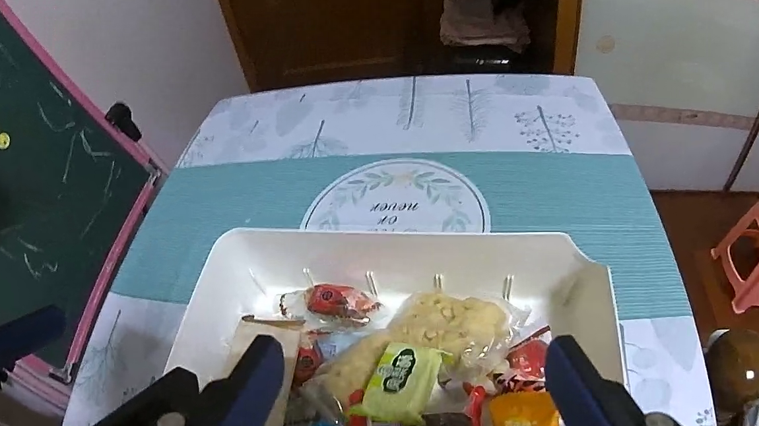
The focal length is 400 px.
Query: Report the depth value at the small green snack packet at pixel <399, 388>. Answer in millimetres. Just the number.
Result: 244
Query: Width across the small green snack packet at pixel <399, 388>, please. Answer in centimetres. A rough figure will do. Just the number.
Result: 4
